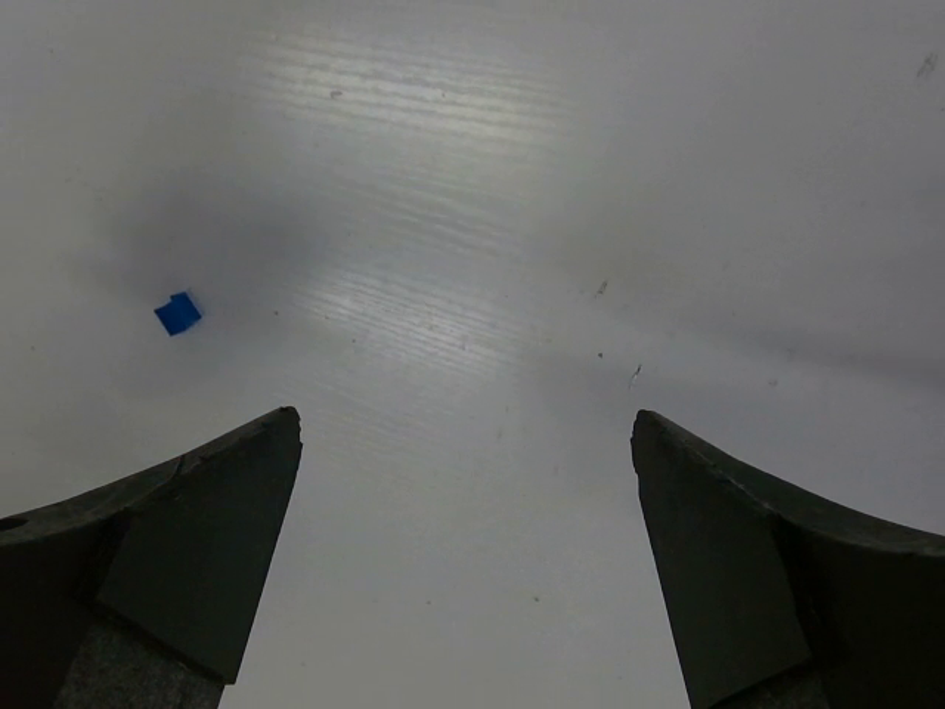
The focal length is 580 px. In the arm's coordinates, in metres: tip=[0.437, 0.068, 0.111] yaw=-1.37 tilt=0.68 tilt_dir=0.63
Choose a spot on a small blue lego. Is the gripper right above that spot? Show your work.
Small blue lego: pixel (179, 316)
Going straight down, the gripper lands at: (547, 337)
Error right in the image: about -0.185 m
Error up in the image: about -0.002 m
Image right, in the arm's axes = (cos(yaw), sin(yaw)) = (cos(-1.37), sin(-1.37)) = (0.199, -0.980)
Image up, in the arm's axes = (-sin(yaw), cos(yaw)) = (0.980, 0.199)
Move = error right * image right + error up * image up = -0.185 * (0.199, -0.980) + (-0.002) * (0.980, 0.199) = (-0.039, 0.181) m
Goal = tip + move = (0.437, 0.068) + (-0.039, 0.181) = (0.398, 0.249) m
Distance to move = sqrt((-0.039)^2 + 0.181^2) = 0.185 m
Lined up (within 0.02 m)? 0.185 >= 0.02, so no
